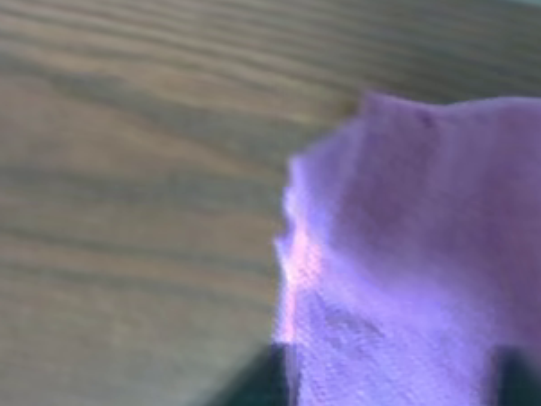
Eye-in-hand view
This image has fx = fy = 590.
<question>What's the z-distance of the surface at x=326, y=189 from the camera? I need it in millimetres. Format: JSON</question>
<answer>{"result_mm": 197}</answer>
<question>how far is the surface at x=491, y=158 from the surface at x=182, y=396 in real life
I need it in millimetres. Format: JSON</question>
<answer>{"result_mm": 152}</answer>
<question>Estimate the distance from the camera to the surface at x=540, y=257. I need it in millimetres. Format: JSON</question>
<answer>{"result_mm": 191}</answer>
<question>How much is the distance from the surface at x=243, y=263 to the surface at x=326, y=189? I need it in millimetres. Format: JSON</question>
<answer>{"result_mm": 67}</answer>
